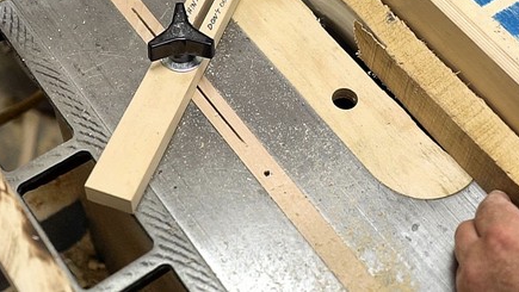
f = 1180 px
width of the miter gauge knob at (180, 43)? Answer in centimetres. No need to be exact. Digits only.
6
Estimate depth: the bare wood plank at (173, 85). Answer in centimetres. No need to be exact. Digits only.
96
